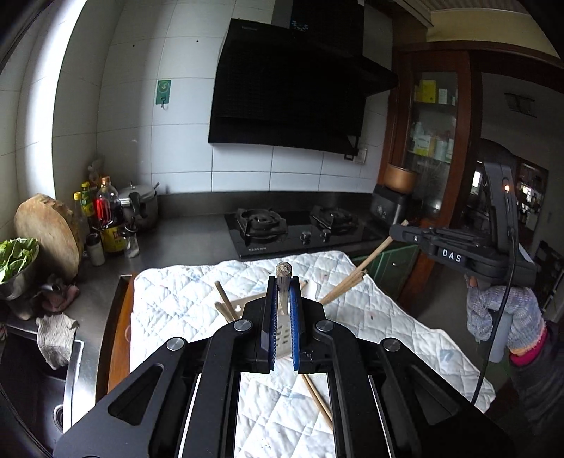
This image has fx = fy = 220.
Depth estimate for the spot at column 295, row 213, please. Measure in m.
1.29 m
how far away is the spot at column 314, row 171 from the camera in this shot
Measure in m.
1.31 m
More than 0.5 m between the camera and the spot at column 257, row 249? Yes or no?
yes
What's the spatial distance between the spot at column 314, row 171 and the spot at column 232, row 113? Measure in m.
0.62 m
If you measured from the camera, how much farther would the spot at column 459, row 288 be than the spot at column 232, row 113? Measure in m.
0.79 m
